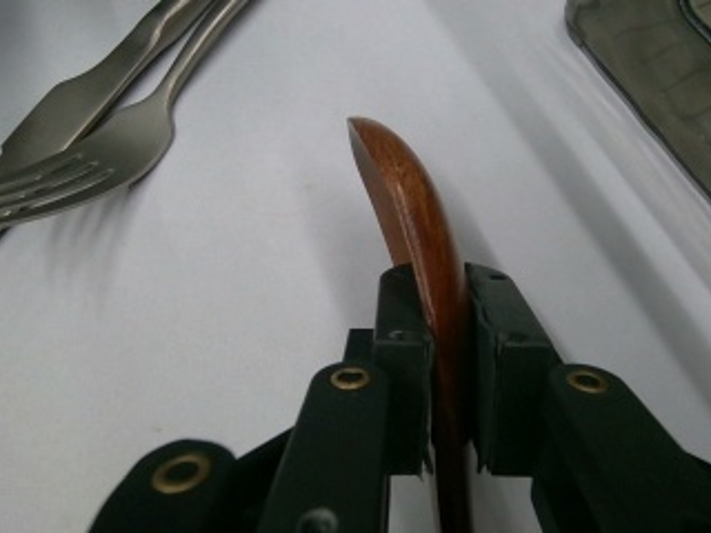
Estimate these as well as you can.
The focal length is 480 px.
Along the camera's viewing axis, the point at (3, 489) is 113 mm out.
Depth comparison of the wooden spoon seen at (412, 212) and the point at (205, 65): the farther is the point at (205, 65).
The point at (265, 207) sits 131 mm from the camera.
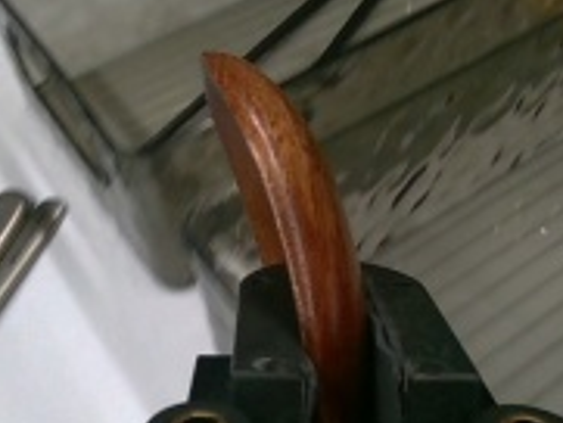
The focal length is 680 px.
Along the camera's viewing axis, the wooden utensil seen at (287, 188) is 82 mm out.
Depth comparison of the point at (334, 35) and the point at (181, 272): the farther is the point at (334, 35).
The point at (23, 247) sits 277 mm from the camera.
